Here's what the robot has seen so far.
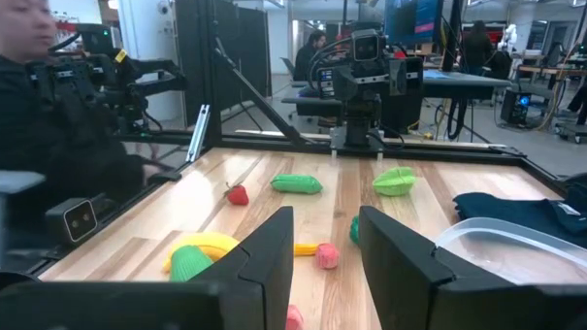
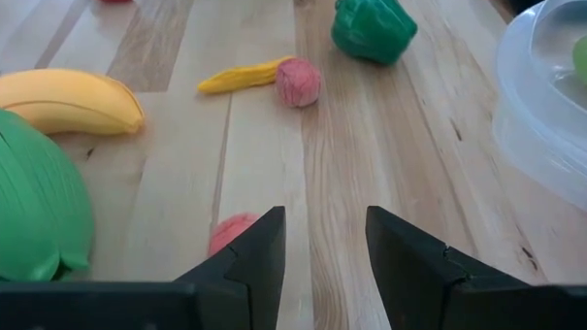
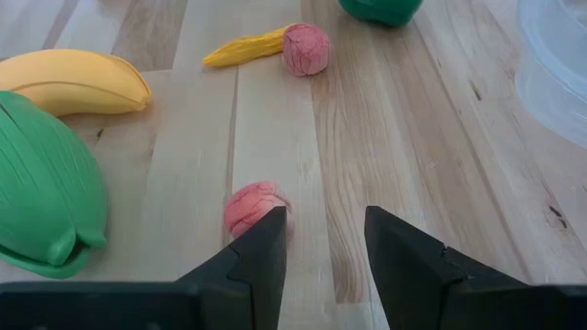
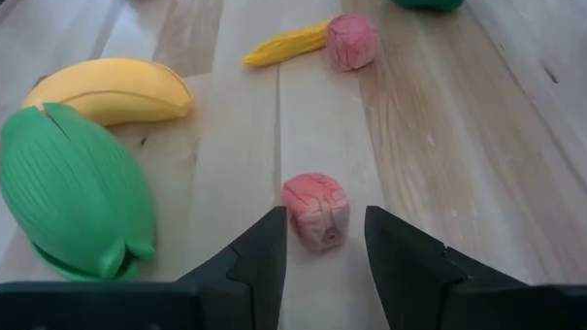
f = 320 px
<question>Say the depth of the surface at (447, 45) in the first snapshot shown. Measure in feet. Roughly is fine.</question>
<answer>About 5 ft from the camera.</answer>
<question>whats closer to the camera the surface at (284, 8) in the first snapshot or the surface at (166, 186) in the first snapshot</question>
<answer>The surface at (166, 186) in the first snapshot is closer to the camera.</answer>
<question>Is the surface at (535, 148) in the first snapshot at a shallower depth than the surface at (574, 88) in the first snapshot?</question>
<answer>Yes.</answer>
